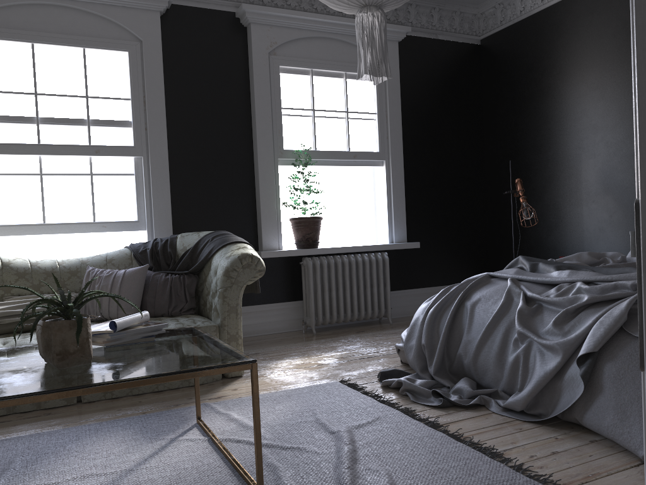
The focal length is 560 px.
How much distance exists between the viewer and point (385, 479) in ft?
7.66

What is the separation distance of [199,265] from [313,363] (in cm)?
125

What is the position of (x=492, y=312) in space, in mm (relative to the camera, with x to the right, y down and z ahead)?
(1081, 378, 3571)

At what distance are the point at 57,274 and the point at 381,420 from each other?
3.05 m

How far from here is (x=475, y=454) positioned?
258cm

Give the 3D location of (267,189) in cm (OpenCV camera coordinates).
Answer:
(-59, -68, 598)

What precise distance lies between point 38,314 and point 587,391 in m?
2.55

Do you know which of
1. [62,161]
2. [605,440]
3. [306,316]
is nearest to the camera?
[605,440]

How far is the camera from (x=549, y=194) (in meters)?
6.53

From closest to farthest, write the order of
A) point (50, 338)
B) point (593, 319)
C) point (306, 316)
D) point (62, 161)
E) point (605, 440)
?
1. point (50, 338)
2. point (605, 440)
3. point (593, 319)
4. point (62, 161)
5. point (306, 316)

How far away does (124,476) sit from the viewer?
99.4 inches

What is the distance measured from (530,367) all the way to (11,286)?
103 inches

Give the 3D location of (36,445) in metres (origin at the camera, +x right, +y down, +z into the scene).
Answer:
(-1.52, 1.02, 2.98)

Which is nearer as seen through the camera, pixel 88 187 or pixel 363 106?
pixel 88 187

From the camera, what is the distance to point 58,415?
11.6 ft

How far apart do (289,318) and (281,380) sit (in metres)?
2.12

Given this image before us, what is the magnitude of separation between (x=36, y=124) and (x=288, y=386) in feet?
11.0

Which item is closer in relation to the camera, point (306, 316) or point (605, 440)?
point (605, 440)

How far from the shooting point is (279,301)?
619 cm

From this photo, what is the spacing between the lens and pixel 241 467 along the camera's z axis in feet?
8.20

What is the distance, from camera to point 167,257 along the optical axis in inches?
193

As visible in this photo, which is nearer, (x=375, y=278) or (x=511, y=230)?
(x=375, y=278)

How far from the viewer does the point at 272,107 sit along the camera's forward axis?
603cm
